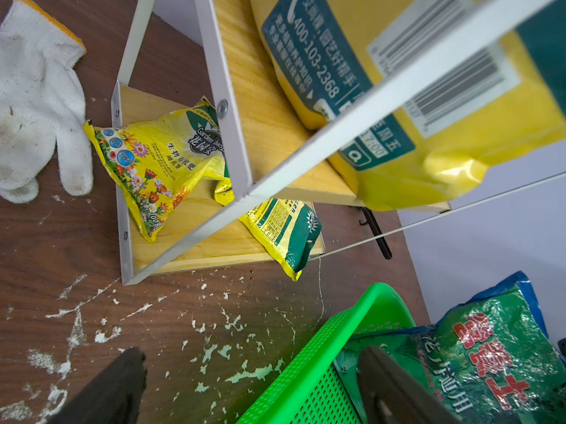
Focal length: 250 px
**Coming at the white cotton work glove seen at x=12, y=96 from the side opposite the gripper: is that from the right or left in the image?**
left

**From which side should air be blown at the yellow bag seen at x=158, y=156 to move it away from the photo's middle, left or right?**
right

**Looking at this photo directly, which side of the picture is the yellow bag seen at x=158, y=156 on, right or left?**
left

